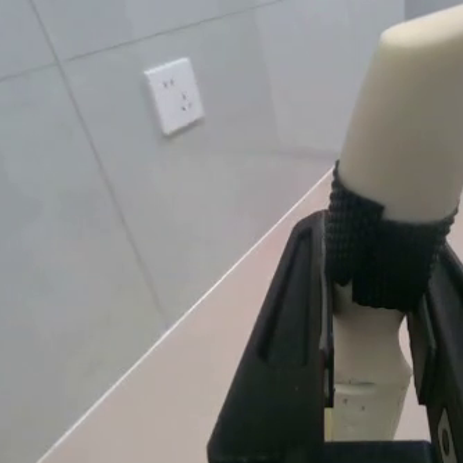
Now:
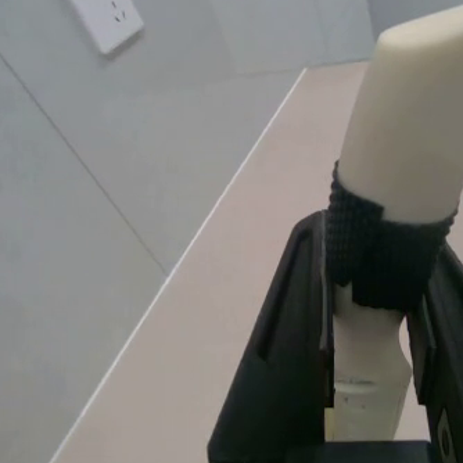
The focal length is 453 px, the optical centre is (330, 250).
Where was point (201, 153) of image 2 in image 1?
[221, 225]
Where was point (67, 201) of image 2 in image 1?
[96, 248]
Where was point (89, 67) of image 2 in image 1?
[146, 142]
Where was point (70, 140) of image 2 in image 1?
[113, 198]
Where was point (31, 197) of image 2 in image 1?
[68, 240]
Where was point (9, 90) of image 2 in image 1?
[77, 153]
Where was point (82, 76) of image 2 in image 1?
[138, 149]
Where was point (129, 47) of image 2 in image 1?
[183, 131]
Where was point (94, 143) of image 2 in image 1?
[133, 204]
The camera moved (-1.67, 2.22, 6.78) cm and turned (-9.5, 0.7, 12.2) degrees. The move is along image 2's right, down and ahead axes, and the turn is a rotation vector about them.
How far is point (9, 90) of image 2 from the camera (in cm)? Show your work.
In image 1: (77, 153)
Lens distortion: too large to triangulate
Depth ~ 43.2 cm
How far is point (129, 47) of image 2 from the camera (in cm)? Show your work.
In image 1: (183, 131)
Lens distortion: small
With the camera's turn undone = (183, 131) rotated by (9.5, -0.7, -12.2) degrees = (137, 84)
Parallax in y = 84 - 47 = 37 px
Pixels from centre = 84 - 250 = -166 px
Depth = (focal length * move down - pixels from centre * move ahead) / parallax = (453 * 2.22 - (-166) * 6.78) / 37 = (1005.66 - (-1125.48)) / 37 = 2131.14 / 37 = 57.6 cm
